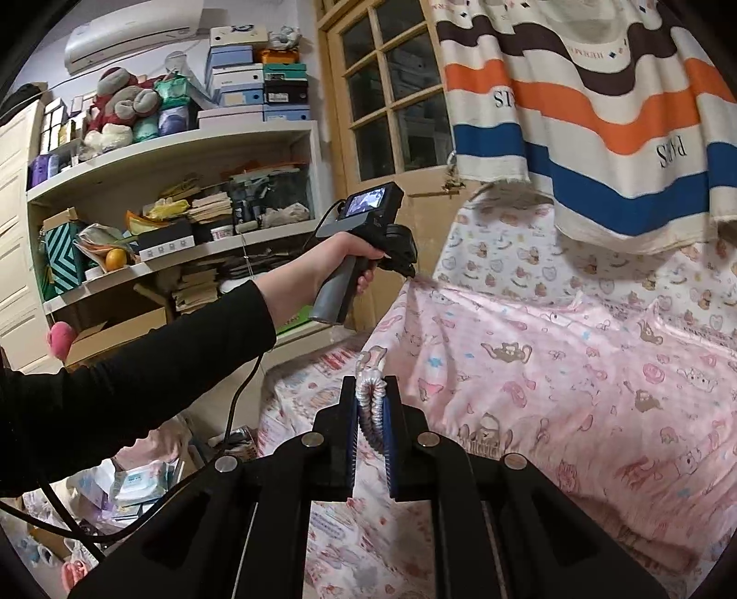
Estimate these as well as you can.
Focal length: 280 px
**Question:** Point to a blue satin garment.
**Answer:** This image doesn't seem to have a blue satin garment in it.

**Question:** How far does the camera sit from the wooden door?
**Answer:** Roughly 34.3in from the viewpoint.

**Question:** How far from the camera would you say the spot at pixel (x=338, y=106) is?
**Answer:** Looks like 42.4in.

